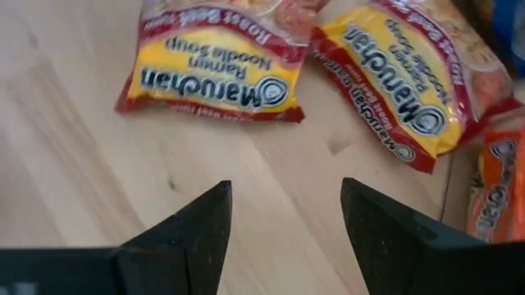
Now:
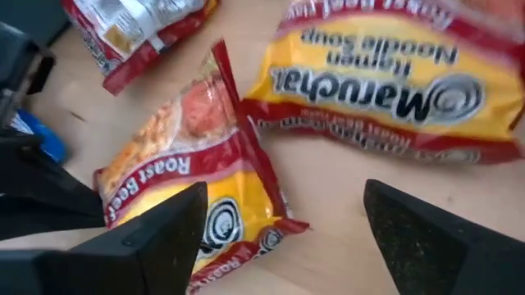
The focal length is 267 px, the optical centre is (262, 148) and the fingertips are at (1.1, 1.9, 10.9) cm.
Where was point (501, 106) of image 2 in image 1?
[443, 142]
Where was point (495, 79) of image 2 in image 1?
[451, 126]
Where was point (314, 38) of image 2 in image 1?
[392, 29]
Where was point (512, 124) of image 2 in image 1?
[439, 154]
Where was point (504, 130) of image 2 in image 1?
[435, 154]
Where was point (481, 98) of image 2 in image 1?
[439, 131]
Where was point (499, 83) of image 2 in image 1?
[451, 130]
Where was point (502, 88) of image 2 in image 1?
[450, 133]
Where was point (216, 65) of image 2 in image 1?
out of view
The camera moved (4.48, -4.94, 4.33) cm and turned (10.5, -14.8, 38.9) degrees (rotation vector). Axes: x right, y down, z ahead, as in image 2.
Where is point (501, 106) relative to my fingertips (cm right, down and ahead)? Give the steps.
Same point in image 1: (443, 142)
Lens distortion: small
With the camera's turn undone = (443, 142) rotated by (-10.5, 14.8, -38.9) degrees = (513, 31)
Parallax in y = 31 - 106 = -75 px
Pixels from centre = 31 - 148 = -117 px
Depth = (focal length · move down - pixels from centre · move ahead) / parallax = (267 · (-4.94) - (-117) · 4.33) / (-75) = (-1318.98 - (-506.61)) / (-75) = -812.37 / (-75) = 10.8 cm
Right of the camera = (x - centre x) · depth / focal length = (501 - 262) · 10.8 / 267 = 9.7 cm
Down from the camera = (y - centre y) · depth / focal length = (106 - 148) · 10.8 / 267 = -1.7 cm
From the fingertips = (right, down, depth) - fingertips = (9.7, -1.7, 10.8) - (1.1, 1.9, 10.9) = (8.6, -3.6, -0.1) cm
Between the fingers? no
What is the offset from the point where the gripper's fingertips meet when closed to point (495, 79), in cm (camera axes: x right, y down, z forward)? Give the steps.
Same point in image 1: (451, 126)
Lens distortion: small
With the camera's turn undone = (451, 126) rotated by (-10.5, 14.8, -38.9) degrees = (506, 12)
Parallax in y = 12 - 79 = -67 px
Pixels from centre = 12 - 148 = -136 px
Depth = (focal length · move down - pixels from centre · move ahead) / parallax = (267 · (-4.94) - (-136) · 4.33) / (-67) = (-1318.98 - (-588.88)) / (-67) = -730.1 / (-67) = 10.9 cm
Right of the camera = (x - centre x) · depth / focal length = (495 - 262) · 10.9 / 267 = 9.5 cm
Down from the camera = (y - centre y) · depth / focal length = (79 - 148) · 10.9 / 267 = -2.8 cm
From the fingertips = (right, down, depth) - fingertips = (9.5, -2.8, 10.9) - (1.1, 1.9, 10.9) = (8.4, -4.7, 0.0) cm
Between the fingers? no
